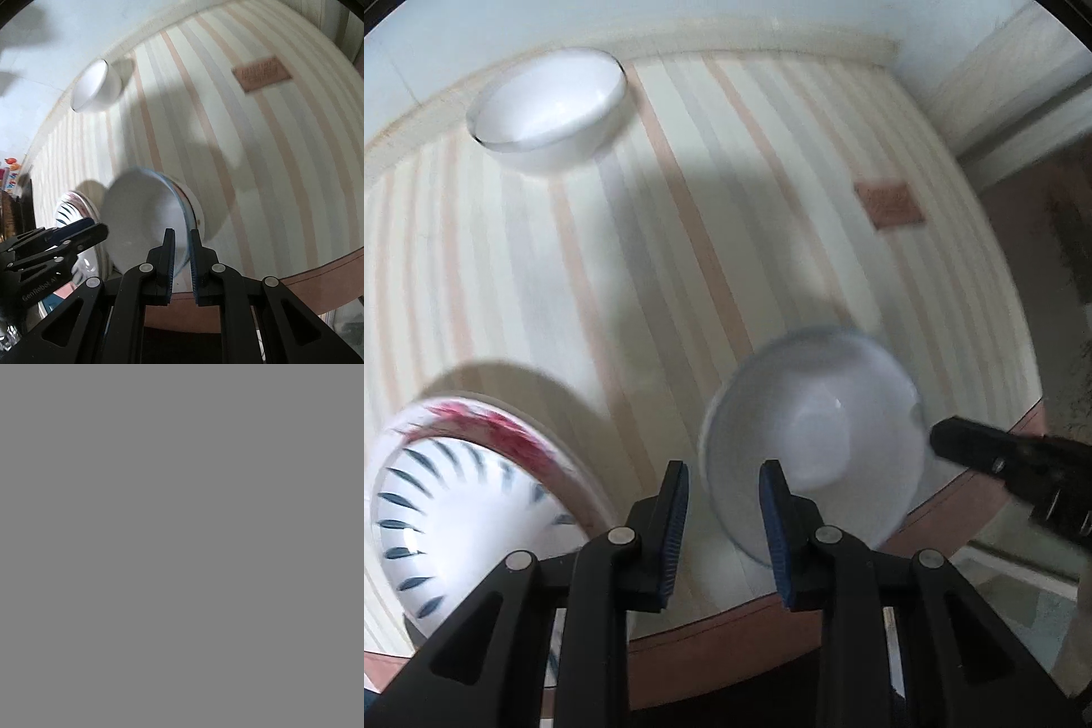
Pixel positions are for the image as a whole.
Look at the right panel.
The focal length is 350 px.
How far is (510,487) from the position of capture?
163 millimetres

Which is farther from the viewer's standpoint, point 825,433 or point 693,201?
point 693,201

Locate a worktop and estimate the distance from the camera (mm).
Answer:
(719, 234), 228 mm

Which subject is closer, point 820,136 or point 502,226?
point 502,226

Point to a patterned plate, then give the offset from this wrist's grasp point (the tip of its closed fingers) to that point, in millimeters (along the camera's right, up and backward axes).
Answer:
[462, 503], offset (-170, -48, -30)

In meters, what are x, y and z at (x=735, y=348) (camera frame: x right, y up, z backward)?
(0.005, 0.010, -0.221)

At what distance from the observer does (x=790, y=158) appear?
249 millimetres

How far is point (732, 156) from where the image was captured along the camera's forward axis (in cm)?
23.8

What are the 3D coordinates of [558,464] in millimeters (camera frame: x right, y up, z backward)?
(-94, -55, -167)

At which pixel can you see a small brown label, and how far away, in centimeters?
(889, 205), 26.5 centimeters

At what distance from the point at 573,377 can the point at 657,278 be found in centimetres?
8.3

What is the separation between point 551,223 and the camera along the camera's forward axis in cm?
20.5

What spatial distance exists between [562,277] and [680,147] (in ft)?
0.448

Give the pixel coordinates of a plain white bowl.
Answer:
[551,124]

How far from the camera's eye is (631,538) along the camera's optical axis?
0.236 feet

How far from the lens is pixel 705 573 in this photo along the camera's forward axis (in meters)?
0.201

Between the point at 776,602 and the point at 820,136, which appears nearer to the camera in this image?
the point at 776,602

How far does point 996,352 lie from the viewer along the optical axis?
0.277 meters

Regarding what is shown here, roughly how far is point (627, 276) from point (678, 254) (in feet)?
0.121

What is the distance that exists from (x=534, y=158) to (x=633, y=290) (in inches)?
4.60

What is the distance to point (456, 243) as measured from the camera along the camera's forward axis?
0.188m
